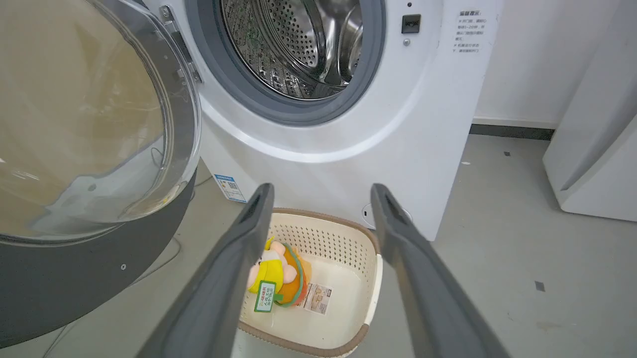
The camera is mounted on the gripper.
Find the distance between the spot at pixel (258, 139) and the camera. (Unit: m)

0.556 m.

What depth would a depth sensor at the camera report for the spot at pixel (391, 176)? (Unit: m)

0.471 m.

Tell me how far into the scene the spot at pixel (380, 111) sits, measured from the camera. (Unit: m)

0.408 m.

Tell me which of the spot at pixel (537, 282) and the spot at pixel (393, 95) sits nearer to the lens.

The spot at pixel (393, 95).

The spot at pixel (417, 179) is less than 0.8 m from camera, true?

Yes.

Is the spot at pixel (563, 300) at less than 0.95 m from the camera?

Yes.

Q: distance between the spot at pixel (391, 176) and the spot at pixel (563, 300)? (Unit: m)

0.423 m.

